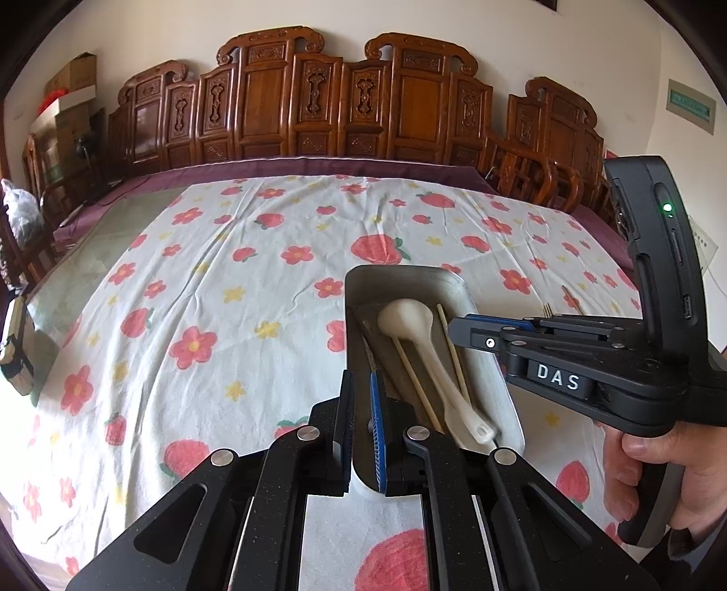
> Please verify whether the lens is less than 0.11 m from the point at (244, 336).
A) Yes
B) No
B
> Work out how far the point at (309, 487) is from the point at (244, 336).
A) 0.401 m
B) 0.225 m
B
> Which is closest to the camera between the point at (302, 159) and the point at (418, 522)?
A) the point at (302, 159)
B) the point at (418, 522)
B
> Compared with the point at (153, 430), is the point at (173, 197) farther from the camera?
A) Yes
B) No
A
